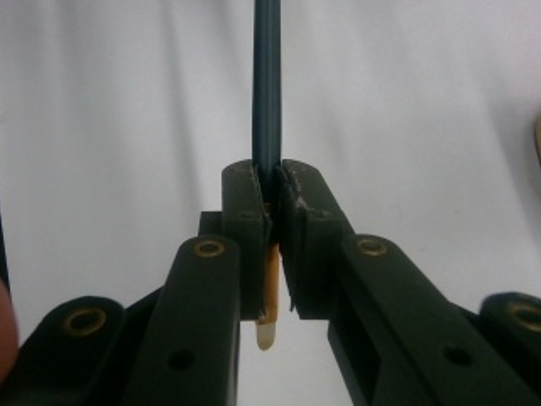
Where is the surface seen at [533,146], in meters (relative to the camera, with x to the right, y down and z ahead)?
(0.151, -0.033, 0.224)

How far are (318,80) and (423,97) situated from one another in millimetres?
62

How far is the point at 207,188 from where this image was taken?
0.191 metres

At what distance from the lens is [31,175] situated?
0.179 m

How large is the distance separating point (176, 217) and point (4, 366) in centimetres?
13.9

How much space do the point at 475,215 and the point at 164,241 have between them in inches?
6.63

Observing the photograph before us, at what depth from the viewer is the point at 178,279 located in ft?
0.213

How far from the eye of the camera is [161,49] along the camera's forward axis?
20.4cm

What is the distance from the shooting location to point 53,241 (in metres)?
0.175

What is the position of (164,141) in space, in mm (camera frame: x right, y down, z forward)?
(-57, -33, 193)

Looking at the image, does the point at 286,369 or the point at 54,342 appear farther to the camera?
the point at 286,369

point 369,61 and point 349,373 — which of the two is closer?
point 349,373

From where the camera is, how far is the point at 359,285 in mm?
68

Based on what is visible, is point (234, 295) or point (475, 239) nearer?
point (234, 295)

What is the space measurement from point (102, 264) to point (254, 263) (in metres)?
0.125

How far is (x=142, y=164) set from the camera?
0.620 feet

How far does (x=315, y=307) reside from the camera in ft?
0.275

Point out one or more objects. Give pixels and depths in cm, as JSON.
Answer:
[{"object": "pencil", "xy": [267, 87], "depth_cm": 9.6}]
